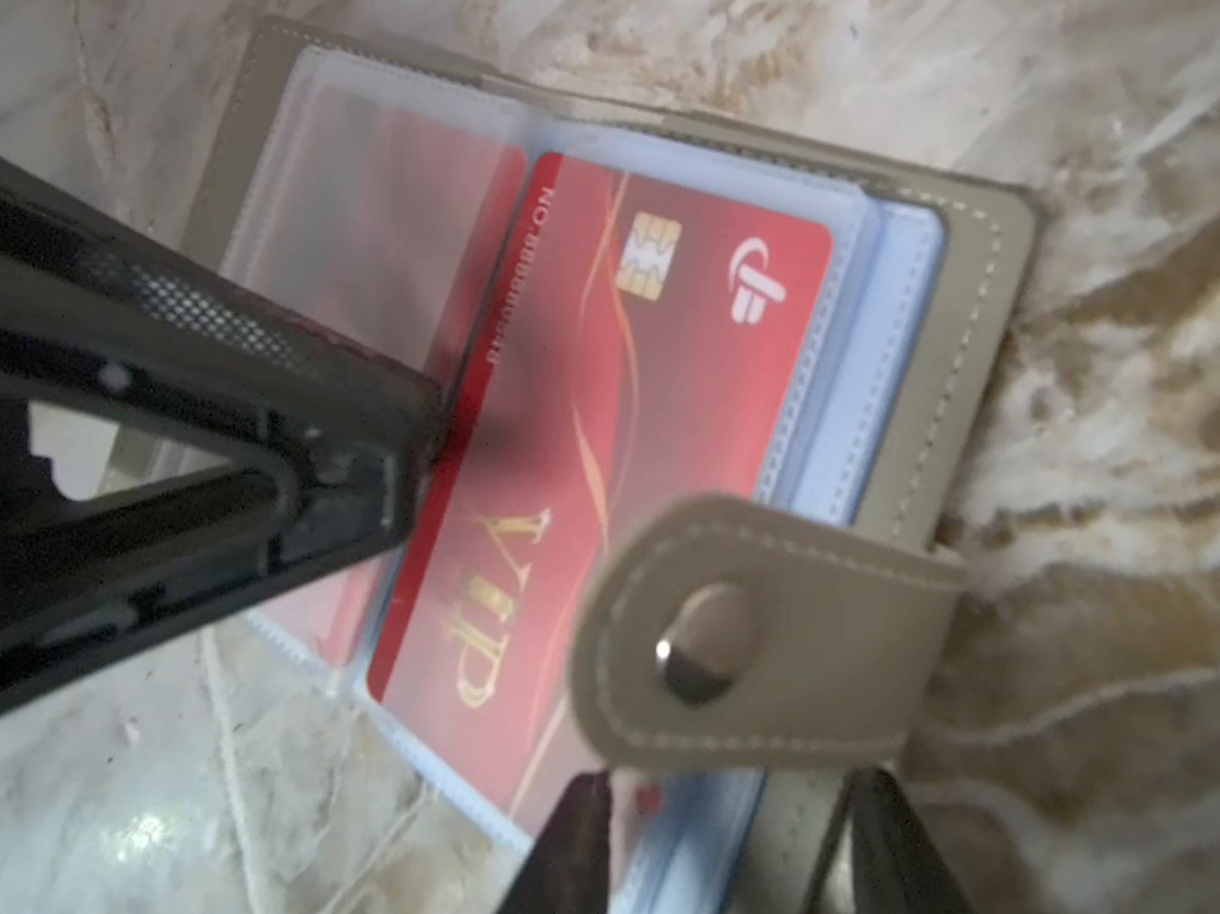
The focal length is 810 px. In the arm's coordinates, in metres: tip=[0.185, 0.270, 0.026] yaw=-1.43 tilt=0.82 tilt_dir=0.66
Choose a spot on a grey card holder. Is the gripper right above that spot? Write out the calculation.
Grey card holder: at (979, 342)
Where the gripper would land: (756, 807)
Offset right in the picture: about 0.029 m
Offset up in the picture: about 0.052 m
Picture right, in the arm's axes = (cos(yaw), sin(yaw)) = (cos(-1.43), sin(-1.43)) = (0.140, -0.990)
Picture up, in the arm's axes = (-sin(yaw), cos(yaw)) = (0.990, 0.140)
Move = offset right * picture right + offset up * picture up = 0.029 * (0.140, -0.990) + 0.052 * (0.990, 0.140) = (0.056, -0.021) m
Goal = tip + move = (0.185, 0.270) + (0.056, -0.021) = (0.241, 0.249) m
Length of the move = sqrt(0.056^2 + (-0.021)^2) = 0.060 m
Lined up (within 0.02 m)? 0.060 >= 0.02, so no
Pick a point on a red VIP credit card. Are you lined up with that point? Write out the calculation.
Red VIP credit card: at (594, 416)
Where the gripper would land: (756, 807)
Offset right in the picture: about -0.024 m
Offset up in the picture: about 0.046 m
Picture right, in the arm's axes = (cos(yaw), sin(yaw)) = (cos(-1.43), sin(-1.43)) = (0.140, -0.990)
Picture up, in the arm's axes = (-sin(yaw), cos(yaw)) = (0.990, 0.140)
Move = offset right * picture right + offset up * picture up = -0.024 * (0.140, -0.990) + 0.046 * (0.990, 0.140) = (0.042, 0.030) m
Goal = tip + move = (0.185, 0.270) + (0.042, 0.030) = (0.227, 0.300) m
Length of the move = sqrt(0.042^2 + 0.030^2) = 0.052 m
Lined up (within 0.02 m)? 0.052 >= 0.02, so no
